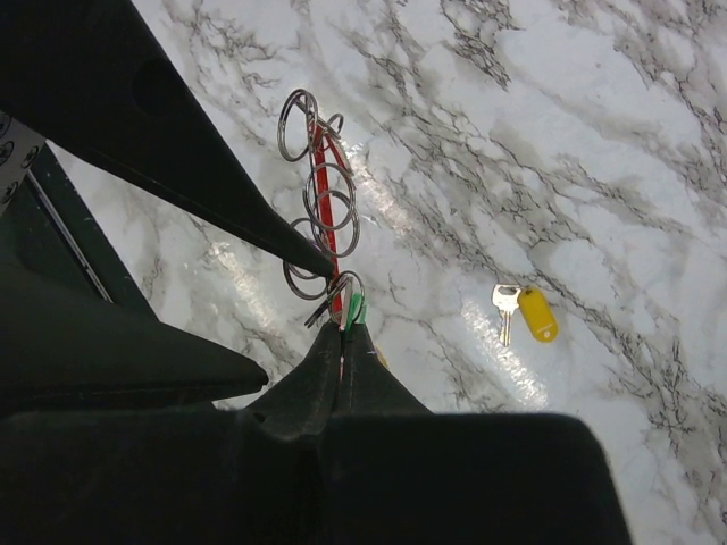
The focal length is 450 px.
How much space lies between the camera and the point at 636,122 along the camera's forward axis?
1.253 feet

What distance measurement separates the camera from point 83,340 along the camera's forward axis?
3.55 inches

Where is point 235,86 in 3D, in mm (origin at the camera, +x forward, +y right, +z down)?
(414, -122, -176)

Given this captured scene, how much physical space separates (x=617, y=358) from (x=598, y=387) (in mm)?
30

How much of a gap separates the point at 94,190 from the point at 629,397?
0.515m

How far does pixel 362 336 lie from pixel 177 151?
74 millimetres

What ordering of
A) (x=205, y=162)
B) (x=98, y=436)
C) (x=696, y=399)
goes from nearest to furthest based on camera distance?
(x=98, y=436), (x=205, y=162), (x=696, y=399)

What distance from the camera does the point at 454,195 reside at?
1.285 feet

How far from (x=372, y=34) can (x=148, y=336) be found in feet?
1.256

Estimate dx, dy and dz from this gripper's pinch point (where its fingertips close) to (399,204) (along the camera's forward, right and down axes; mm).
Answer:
(246, 35, -82)

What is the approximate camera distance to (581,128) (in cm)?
38.6

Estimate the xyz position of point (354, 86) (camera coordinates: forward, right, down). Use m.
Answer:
(0.404, -0.011, -0.171)

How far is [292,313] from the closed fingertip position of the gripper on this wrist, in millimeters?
256

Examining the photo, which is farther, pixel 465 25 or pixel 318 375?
pixel 465 25

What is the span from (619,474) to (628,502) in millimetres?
24

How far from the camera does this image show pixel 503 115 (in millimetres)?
392

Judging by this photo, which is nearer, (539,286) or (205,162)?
(205,162)

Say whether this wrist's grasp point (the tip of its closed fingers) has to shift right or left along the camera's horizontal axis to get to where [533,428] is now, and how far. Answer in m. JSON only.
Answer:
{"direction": "right", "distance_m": 0.018}

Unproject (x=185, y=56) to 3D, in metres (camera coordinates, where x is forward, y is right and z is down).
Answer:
(0.419, -0.172, -0.208)

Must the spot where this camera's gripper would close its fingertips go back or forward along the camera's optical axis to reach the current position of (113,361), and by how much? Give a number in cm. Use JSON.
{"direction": "back", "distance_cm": 6.0}

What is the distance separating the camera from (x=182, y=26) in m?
0.421

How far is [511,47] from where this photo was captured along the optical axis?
1.294ft

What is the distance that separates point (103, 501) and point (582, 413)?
16.12 inches

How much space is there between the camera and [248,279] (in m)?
0.403

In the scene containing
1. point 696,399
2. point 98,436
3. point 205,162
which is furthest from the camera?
point 696,399

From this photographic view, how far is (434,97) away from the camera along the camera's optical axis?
1.305ft
